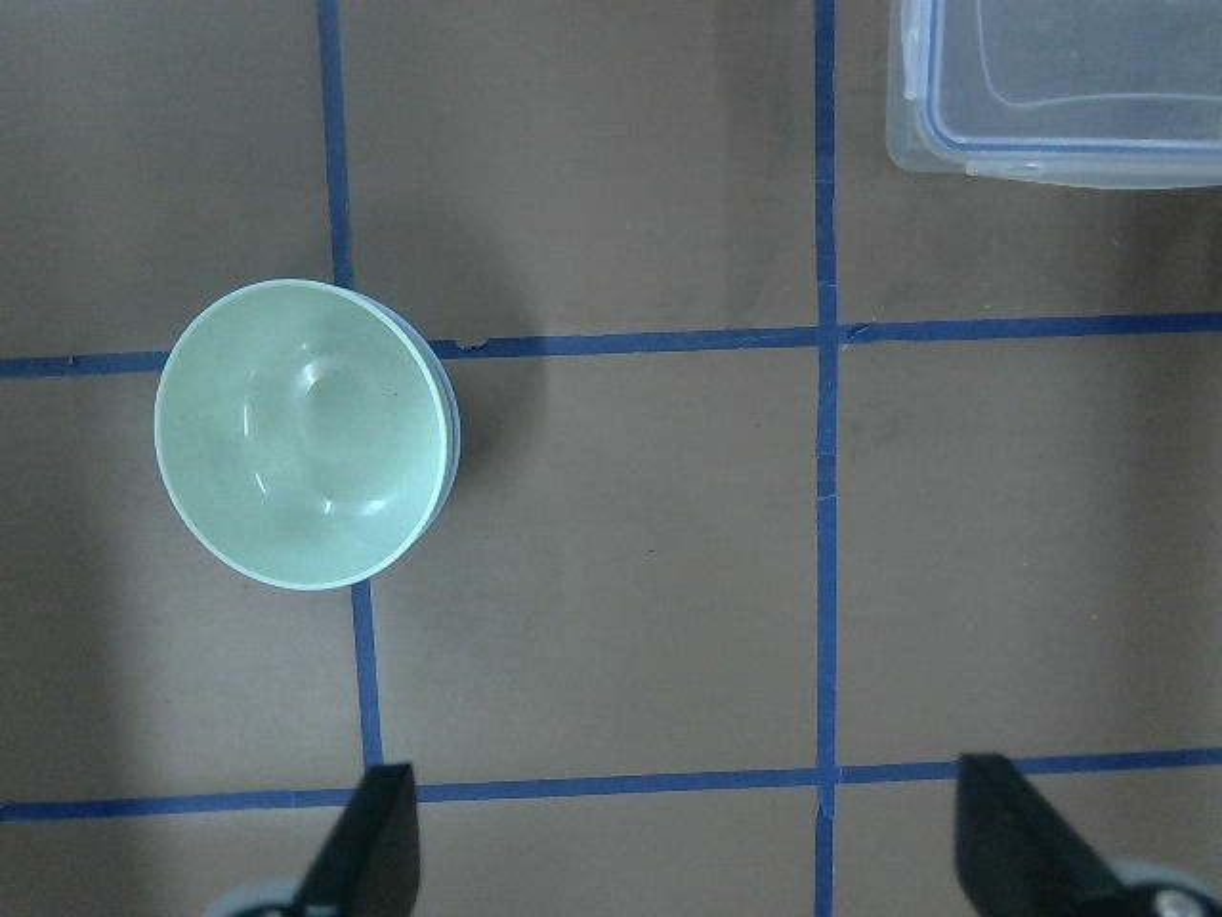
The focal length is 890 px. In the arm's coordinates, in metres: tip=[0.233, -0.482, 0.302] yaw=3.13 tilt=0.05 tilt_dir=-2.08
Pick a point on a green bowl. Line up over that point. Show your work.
Green bowl: pixel (308, 409)
Where the gripper would land: (626, 529)
Gap right in the picture ≈ -0.158 m
Gap up in the picture ≈ 0.066 m
Picture right, in the arm's axes = (cos(yaw), sin(yaw)) = (cos(3.13), sin(3.13)) = (-1.000, 0.012)
Picture up, in the arm's axes = (-sin(yaw), cos(yaw)) = (-0.012, -1.000)
Move = gap right · picture right + gap up · picture up = -0.158 · (-1.000, 0.012) + 0.066 · (-0.012, -1.000) = (0.157, -0.068) m
Goal = tip + move = (0.233, -0.482) + (0.157, -0.068) = (0.390, -0.550) m
Length of the move = √(0.157² + (-0.068)²) = 0.171 m
Already lined up (within 0.02 m)? 0.171 ≥ 0.02, so no
